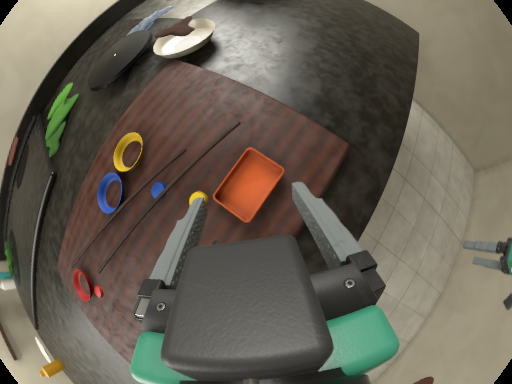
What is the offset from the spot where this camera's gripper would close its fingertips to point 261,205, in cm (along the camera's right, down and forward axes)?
(1.7, 2.1, 18.7)

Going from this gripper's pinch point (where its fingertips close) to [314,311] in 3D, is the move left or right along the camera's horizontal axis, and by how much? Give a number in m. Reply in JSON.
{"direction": "right", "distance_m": 0.017}

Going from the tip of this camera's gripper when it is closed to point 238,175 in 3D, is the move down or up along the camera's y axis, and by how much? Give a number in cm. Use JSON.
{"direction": "up", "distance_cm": 4.0}

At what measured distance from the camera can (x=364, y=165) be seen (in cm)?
39.5

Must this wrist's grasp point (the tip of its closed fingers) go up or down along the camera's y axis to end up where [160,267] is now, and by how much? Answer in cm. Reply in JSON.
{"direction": "down", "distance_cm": 3.5}

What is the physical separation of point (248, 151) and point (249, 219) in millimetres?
140

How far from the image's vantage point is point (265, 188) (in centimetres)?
37.3

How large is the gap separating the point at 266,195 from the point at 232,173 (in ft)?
0.28

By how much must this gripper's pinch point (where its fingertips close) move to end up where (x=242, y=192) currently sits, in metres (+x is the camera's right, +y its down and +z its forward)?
(-0.021, -0.005, 0.206)

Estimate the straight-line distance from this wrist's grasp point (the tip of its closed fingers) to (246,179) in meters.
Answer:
0.21

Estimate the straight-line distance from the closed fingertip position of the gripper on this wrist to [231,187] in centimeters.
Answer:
21.4

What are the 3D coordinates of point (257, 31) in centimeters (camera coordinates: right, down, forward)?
(0.5, -58.5, 49.2)

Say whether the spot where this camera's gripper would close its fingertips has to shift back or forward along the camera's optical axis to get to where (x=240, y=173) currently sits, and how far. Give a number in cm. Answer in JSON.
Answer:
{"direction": "forward", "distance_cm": 21.3}

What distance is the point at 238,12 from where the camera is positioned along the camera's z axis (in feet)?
1.73

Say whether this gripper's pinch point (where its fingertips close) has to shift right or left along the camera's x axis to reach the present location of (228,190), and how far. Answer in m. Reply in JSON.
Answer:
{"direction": "left", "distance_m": 0.050}

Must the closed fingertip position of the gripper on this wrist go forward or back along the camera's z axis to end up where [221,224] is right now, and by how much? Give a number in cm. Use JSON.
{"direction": "forward", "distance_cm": 20.2}

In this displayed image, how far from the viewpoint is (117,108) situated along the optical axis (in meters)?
0.48

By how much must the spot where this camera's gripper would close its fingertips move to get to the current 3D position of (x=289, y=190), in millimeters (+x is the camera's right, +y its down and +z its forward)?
(75, -9, 204)

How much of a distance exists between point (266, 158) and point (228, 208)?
124 millimetres

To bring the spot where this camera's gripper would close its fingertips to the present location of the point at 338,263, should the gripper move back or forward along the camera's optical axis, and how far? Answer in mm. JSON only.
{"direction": "back", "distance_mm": 91}
